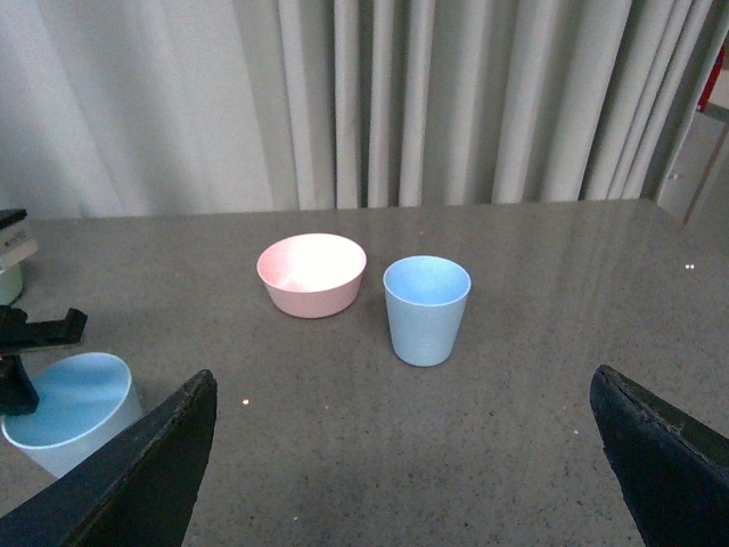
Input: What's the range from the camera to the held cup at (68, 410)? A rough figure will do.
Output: 33 cm.
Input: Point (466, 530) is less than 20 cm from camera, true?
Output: No.
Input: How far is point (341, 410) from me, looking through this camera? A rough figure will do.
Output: 39 cm.
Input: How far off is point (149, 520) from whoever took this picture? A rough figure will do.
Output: 7 cm.
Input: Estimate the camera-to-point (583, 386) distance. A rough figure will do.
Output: 41 cm.
